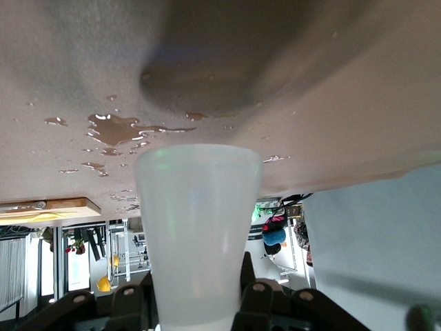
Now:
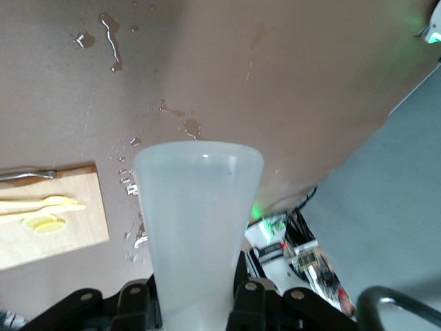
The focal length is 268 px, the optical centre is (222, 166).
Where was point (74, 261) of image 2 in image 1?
hidden
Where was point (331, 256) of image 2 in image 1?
[311, 229]
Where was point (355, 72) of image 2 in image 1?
[380, 162]
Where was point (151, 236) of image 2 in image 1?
moved
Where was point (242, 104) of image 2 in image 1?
hidden
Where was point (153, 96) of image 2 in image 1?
hidden
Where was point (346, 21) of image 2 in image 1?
[383, 148]
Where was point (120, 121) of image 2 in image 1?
[110, 187]
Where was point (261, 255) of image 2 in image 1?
hidden
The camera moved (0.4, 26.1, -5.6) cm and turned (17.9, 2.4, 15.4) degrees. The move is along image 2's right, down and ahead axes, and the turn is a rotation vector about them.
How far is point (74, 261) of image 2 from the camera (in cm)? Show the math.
In image 1: hidden, so can't triangulate
Depth ~ 80.0 cm
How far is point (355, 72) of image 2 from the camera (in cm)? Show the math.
In image 1: (380, 162)
Lens distortion: small
Without the rotation = (380, 162) rotated by (-17.9, -2.4, -15.4) degrees = (373, 205)
Parallax in y = 205 - 72 = 133 px
Pixels from centre = 205 - 166 = 39 px
Depth = (focal length * move down - pixels from centre * move ahead) / parallax = (268 * 26.1 - 39 * (-5.6)) / 133 = (6994.8 - (-218.4)) / 133 = 7213.2 / 133 = 54.2 cm
